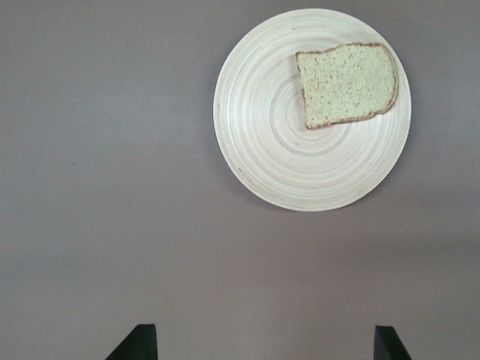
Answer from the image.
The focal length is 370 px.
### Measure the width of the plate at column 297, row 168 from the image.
Approx. 29.8 centimetres.

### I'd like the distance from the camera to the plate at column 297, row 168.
Approx. 59.4 centimetres.

